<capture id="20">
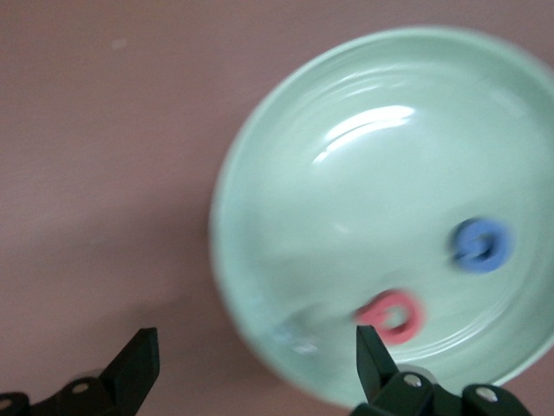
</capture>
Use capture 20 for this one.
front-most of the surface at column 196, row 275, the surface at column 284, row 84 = The surface at column 284, row 84.
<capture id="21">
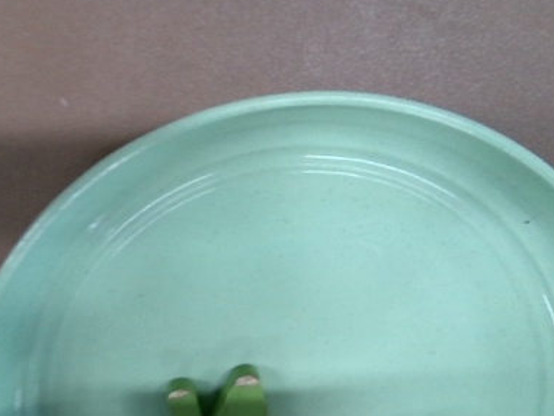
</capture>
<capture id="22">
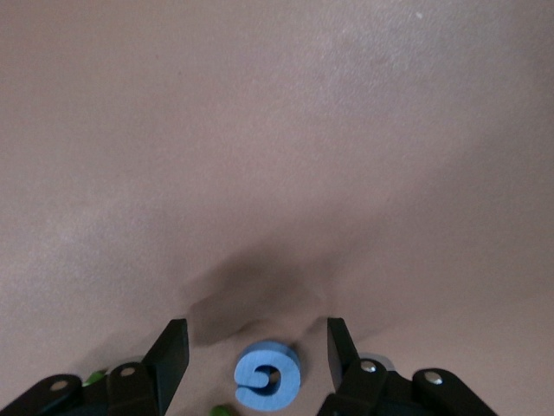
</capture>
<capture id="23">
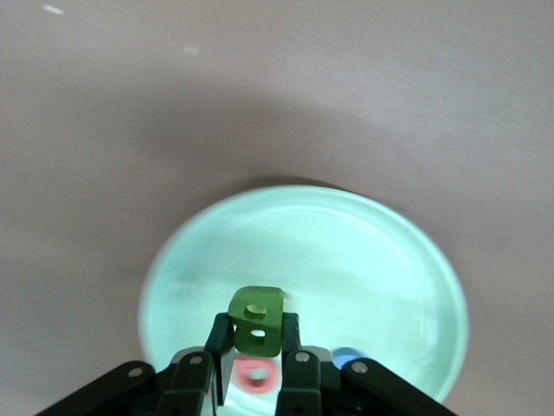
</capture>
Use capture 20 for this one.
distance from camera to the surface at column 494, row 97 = 174mm.
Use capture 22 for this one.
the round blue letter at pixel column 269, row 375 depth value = 159mm.
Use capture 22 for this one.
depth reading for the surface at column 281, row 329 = 161mm.
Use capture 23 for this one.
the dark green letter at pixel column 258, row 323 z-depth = 149mm.
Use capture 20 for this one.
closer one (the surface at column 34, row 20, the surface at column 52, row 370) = The surface at column 34, row 20.
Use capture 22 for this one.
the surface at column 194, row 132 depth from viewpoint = 148mm.
